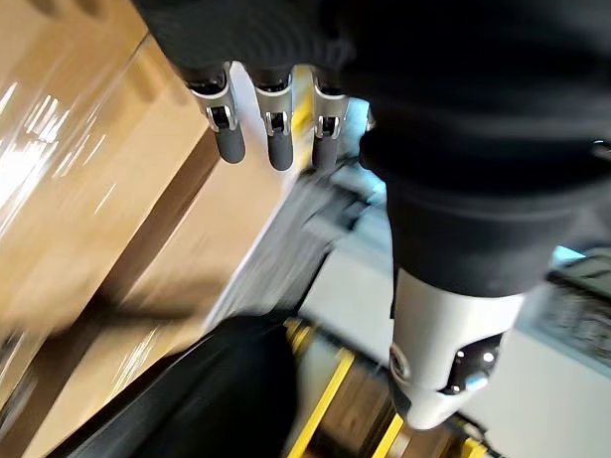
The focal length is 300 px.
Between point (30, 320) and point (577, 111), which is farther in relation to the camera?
point (30, 320)

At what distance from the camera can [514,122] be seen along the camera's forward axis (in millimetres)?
63

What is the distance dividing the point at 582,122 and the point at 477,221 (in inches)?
1.17

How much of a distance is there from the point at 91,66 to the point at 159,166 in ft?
0.193

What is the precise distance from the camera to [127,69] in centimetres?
14.3

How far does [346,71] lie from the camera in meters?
0.065

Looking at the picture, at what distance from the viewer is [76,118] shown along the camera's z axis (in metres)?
0.136

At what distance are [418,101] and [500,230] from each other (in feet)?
0.164

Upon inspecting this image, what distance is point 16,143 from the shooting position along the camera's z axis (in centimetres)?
12.3

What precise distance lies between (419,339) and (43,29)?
19.1 centimetres

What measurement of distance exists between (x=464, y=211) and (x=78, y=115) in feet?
0.517

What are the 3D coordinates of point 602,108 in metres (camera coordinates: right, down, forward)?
(0.061, -0.025, 0.060)

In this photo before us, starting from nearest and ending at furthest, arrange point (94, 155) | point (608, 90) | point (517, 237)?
point (608, 90) → point (517, 237) → point (94, 155)

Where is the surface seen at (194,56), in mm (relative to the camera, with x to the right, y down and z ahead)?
(-26, -41, 75)

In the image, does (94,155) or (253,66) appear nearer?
(253,66)

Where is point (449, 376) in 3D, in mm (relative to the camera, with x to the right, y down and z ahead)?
(69, 71, 139)

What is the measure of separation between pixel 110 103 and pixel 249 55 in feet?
0.353

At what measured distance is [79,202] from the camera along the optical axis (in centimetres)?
15.5

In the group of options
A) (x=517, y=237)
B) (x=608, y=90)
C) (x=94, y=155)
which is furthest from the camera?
(x=94, y=155)

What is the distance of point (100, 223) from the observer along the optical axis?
17.0 centimetres

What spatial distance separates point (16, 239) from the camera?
140 millimetres

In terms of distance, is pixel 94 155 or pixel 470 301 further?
pixel 94 155

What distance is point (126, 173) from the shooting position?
0.548 ft
